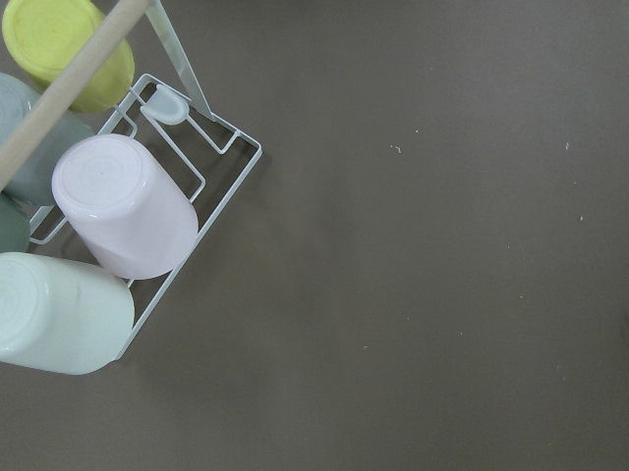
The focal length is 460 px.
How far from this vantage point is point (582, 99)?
0.450 meters

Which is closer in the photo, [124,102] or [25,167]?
[25,167]

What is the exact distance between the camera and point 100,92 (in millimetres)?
326

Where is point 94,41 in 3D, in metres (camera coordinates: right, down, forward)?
(-0.123, -0.110, 0.255)

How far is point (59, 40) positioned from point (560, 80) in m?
0.437

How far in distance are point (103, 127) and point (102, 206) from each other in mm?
204

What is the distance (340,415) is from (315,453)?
0.037 m

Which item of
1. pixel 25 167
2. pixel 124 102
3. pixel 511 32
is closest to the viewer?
pixel 25 167

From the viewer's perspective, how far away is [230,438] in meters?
0.387

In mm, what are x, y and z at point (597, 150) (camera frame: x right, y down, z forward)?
(273, -85, 441)

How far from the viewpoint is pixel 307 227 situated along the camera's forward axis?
0.419 m

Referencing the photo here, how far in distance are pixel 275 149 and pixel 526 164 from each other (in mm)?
239

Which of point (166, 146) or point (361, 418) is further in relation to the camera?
point (166, 146)

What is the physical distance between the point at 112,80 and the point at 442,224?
0.977 feet

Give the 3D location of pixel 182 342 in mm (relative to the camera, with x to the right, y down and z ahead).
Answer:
(-116, 91, 399)

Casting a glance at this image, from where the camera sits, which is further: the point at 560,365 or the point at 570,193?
the point at 570,193

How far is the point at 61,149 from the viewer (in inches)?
11.85

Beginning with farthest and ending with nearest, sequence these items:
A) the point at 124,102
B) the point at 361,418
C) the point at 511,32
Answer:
the point at 511,32
the point at 124,102
the point at 361,418

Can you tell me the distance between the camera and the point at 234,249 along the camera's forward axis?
16.29 inches

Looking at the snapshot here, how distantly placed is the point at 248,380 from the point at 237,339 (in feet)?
0.119

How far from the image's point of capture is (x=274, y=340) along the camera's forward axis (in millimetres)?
401

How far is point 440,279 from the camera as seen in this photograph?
1.361ft

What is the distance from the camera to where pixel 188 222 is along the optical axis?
1.043ft
